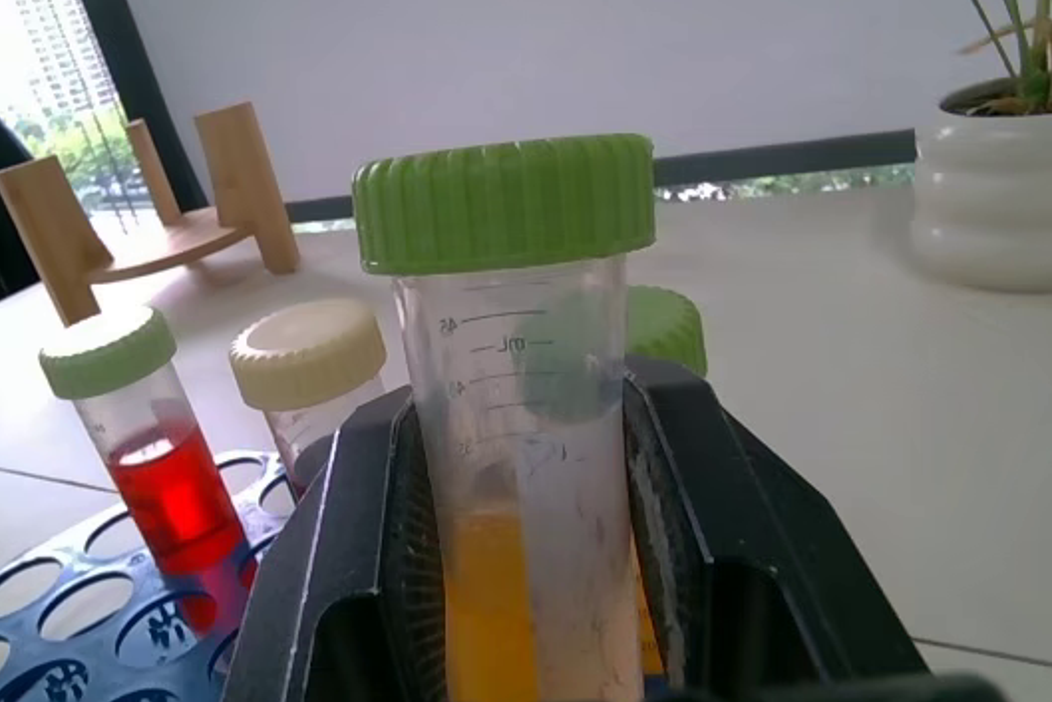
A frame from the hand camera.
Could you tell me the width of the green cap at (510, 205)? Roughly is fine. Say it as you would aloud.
twelve millimetres

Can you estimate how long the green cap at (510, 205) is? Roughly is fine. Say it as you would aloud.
thirty millimetres

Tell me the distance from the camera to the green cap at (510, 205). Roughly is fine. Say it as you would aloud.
seventy-four millimetres

